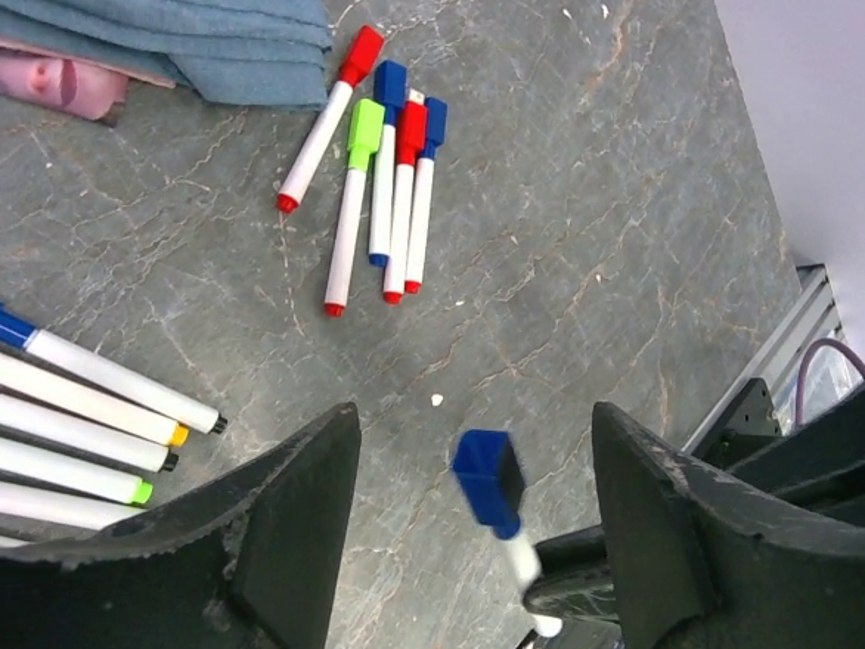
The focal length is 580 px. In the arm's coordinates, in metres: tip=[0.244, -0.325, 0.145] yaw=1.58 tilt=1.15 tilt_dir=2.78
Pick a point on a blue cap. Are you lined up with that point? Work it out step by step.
Blue cap: at (487, 469)
Where the gripper would land, going straight down: (283, 419)
Offset right in the image ≈ -0.007 m (measured in the arm's xy plane; from this camera angle, the point appears right of the landing spot)
Offset up in the image ≈ -0.012 m
Image right, in the arm's axes = (cos(yaw), sin(yaw)) = (cos(1.58), sin(1.58)) = (-0.009, 1.000)
Image up, in the arm's axes = (-sin(yaw), cos(yaw)) = (-1.000, -0.009)
Move = offset right * image right + offset up * image up = -0.007 * (-0.009, 1.000) + (-0.012) * (-1.000, -0.009) = (0.012, -0.007) m
New position = tip + move = (0.244, -0.325) + (0.012, -0.007) = (0.256, -0.332) m
Distance to move = sqrt(0.012^2 + (-0.007)^2) = 0.014 m
Lined up (within 0.02 m)? 0.014 < 0.02, so yes
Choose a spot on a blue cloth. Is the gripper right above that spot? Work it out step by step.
Blue cloth: at (247, 46)
Where the gripper would land, going straight down: (283, 419)
Offset right in the image ≈ -0.034 m
Offset up in the image ≈ 0.145 m
Image right, in the arm's axes = (cos(yaw), sin(yaw)) = (cos(1.58), sin(1.58)) = (-0.009, 1.000)
Image up, in the arm's axes = (-sin(yaw), cos(yaw)) = (-1.000, -0.009)
Move = offset right * image right + offset up * image up = -0.034 * (-0.009, 1.000) + 0.145 * (-1.000, -0.009) = (-0.145, -0.035) m
New position = tip + move = (0.244, -0.325) + (-0.145, -0.035) = (0.099, -0.360) m
Distance to move = sqrt((-0.145)^2 + (-0.035)^2) = 0.149 m
Lined up (within 0.02 m)? 0.149 >= 0.02, so no
